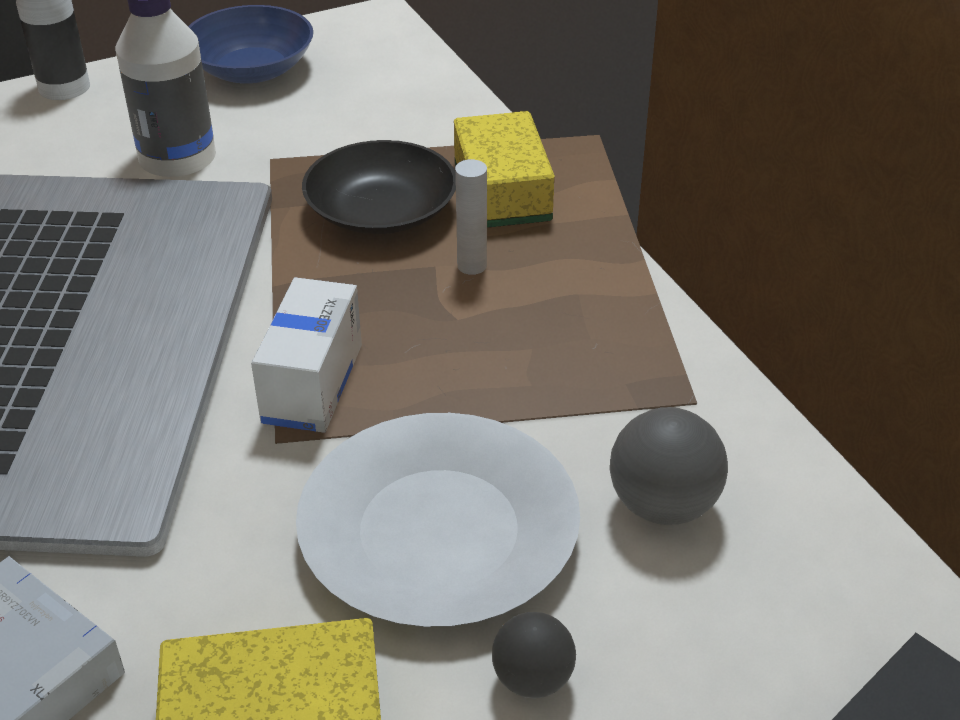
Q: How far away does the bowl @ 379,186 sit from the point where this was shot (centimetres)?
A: Its depth is about 101.3 cm.
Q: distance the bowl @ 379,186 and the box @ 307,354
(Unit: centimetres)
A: It comes to 25.4 cm.
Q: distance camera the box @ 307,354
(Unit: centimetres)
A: The camera is 79.5 cm from the box @ 307,354.
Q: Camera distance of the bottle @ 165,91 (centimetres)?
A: The camera is 98.5 cm from the bottle @ 165,91.
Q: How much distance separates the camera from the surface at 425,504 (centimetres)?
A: It's 77.1 cm away.
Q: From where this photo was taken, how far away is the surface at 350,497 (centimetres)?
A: About 76.9 cm from the camera.
